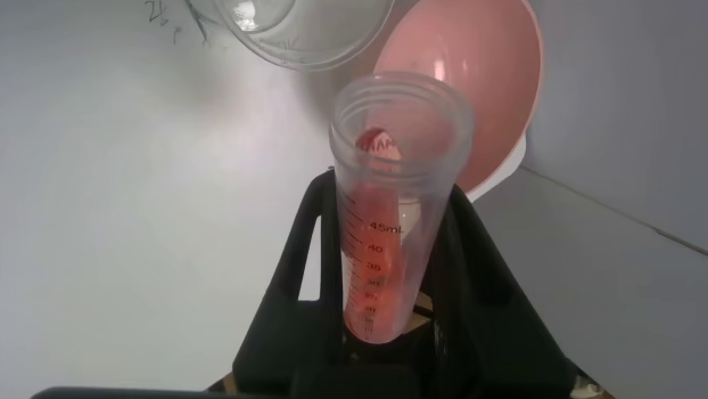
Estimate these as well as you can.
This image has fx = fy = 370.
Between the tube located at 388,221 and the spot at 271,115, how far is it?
~0.189 m
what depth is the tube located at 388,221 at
~0.101 m
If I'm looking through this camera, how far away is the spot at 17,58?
~0.189 m
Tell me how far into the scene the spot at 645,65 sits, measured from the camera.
~0.265 m
